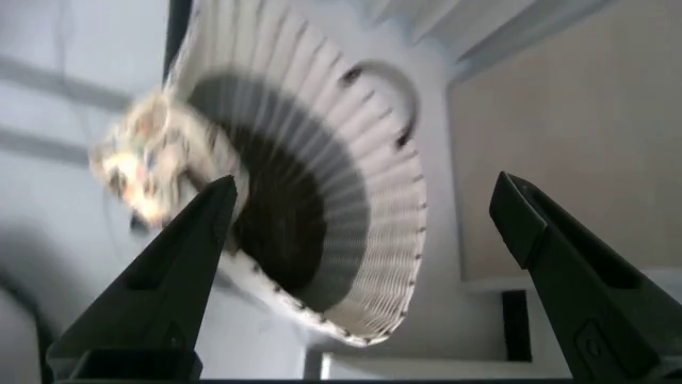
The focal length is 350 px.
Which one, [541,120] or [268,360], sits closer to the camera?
[268,360]

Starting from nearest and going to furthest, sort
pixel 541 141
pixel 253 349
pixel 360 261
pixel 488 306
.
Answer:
1. pixel 360 261
2. pixel 253 349
3. pixel 541 141
4. pixel 488 306

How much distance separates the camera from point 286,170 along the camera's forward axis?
0.787m

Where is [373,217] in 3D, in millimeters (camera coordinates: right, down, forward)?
(62, 44, 610)

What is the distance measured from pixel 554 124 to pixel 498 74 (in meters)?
0.290

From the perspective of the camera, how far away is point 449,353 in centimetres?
106.0

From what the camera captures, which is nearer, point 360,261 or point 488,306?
point 360,261

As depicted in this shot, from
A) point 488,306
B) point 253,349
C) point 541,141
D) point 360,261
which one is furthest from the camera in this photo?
point 488,306

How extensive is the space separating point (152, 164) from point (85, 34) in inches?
27.51

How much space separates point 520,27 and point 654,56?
1.541 ft

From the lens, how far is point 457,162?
125.9 cm

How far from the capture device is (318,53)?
521 millimetres

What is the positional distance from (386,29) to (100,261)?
114.0 centimetres

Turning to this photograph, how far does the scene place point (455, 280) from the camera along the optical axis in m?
1.150

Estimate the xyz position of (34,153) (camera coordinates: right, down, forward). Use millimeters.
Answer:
(-588, -76, 657)

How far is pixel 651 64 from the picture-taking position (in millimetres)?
837

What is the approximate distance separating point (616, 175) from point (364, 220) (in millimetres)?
696

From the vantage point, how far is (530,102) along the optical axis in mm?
1075

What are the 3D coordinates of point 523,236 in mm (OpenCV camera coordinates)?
(101, 24, 186)

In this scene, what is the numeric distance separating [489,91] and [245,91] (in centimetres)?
91.4

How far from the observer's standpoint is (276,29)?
0.516 metres

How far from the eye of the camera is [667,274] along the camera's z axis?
2.412 feet

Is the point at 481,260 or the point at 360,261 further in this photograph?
the point at 481,260
